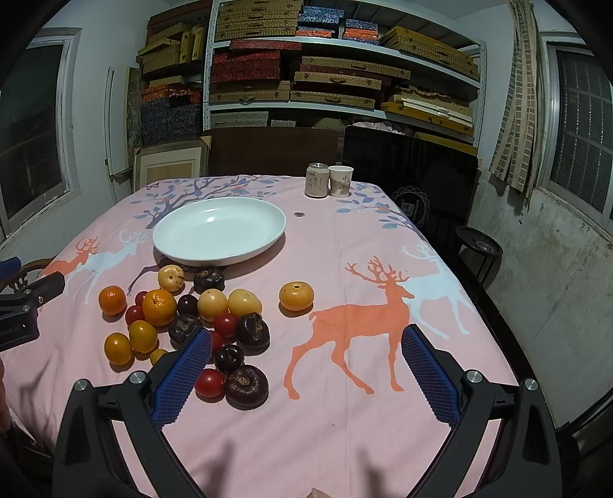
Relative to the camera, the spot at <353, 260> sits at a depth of 15.8 inches.
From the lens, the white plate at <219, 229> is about 17.7 inches away.
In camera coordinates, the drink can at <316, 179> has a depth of 24.4 inches.
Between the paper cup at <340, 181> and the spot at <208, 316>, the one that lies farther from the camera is the paper cup at <340, 181>.
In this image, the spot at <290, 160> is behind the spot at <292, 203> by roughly 31.8 inches.
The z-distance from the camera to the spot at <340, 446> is 6.3 inches.
